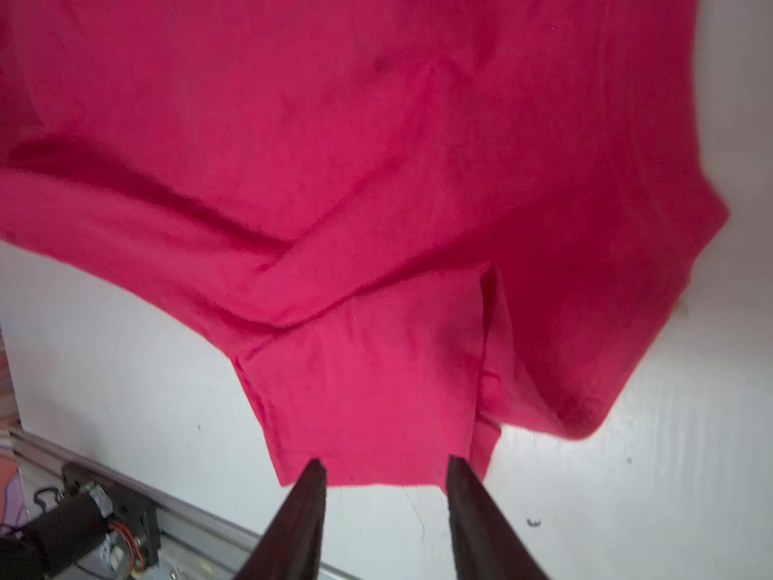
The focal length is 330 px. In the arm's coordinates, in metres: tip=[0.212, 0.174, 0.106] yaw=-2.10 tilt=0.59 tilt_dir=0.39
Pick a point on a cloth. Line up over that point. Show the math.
Cloth: pixel (402, 189)
Where the gripper would land: (457, 373)
Error right in the image ≈ -0.029 m
Error up in the image ≈ 0.087 m
Image right, in the arm's axes = (cos(yaw), sin(yaw)) = (cos(-2.10), sin(-2.10)) = (-0.505, -0.863)
Image up, in the arm's axes = (-sin(yaw), cos(yaw)) = (0.863, -0.505)
Move = error right × image right + error up × image up = -0.029 × (-0.505, -0.863) + 0.087 × (0.863, -0.505) = (0.090, -0.019) m
Goal = tip + move = (0.212, 0.174) + (0.090, -0.019) = (0.302, 0.155) m
Length of the move = √(0.090² + (-0.019)²) = 0.092 m
Lined up already (within 0.02 m)? 0.092 ≥ 0.02, so no
